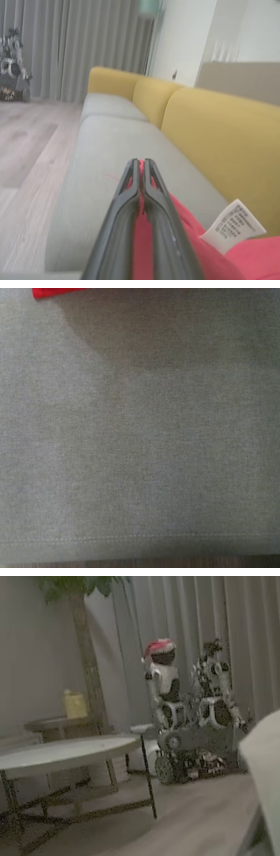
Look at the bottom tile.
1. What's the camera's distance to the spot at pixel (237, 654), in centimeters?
Roughly 381.8cm from the viewpoint.
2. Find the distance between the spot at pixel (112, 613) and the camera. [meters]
I'd say 4.357m.
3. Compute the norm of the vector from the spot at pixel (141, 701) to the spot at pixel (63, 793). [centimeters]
About 112.9cm, straight-line.
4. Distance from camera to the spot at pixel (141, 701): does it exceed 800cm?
nope
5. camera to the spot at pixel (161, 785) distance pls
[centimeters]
About 338.4cm from the camera.
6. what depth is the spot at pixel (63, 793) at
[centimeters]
Its depth is about 353.5cm.
